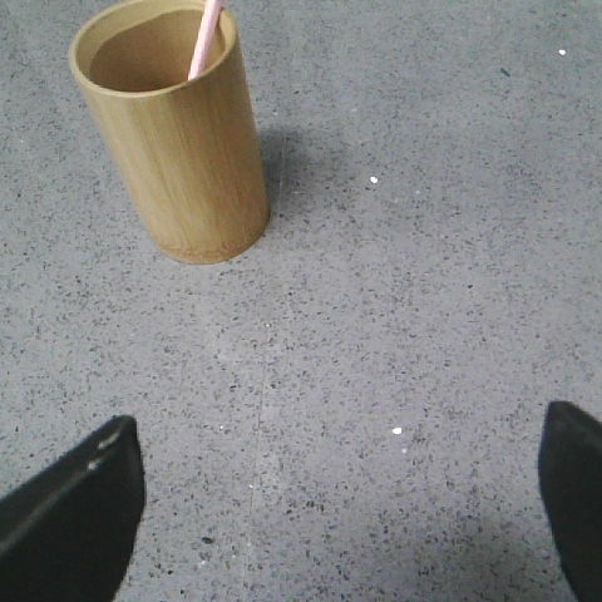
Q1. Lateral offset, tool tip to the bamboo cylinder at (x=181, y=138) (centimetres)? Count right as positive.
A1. -8.0

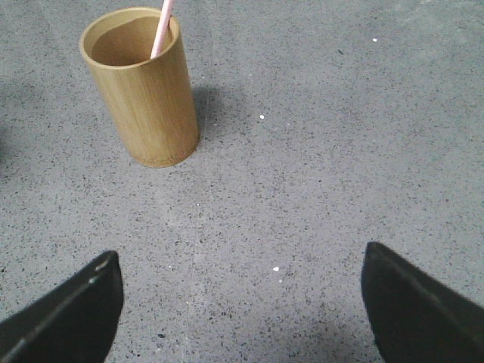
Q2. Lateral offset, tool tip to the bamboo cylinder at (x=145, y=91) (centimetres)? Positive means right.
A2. -8.0

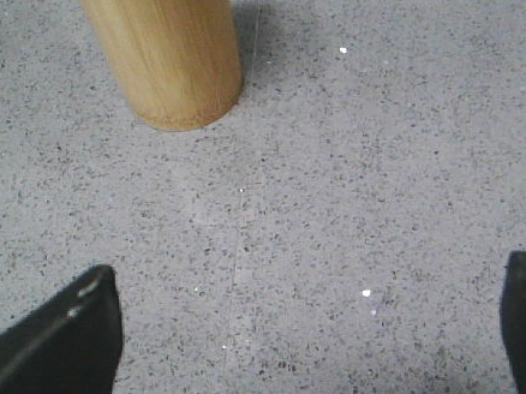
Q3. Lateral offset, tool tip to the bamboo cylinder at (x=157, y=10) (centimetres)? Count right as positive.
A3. -7.9

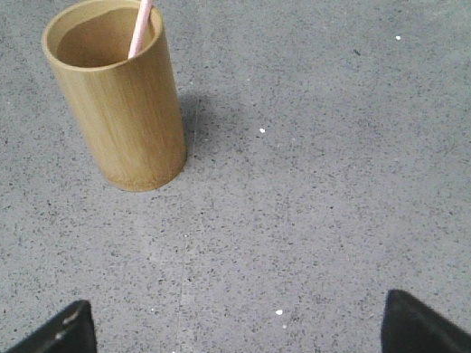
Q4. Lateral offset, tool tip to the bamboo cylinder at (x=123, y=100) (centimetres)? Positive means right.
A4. -7.9

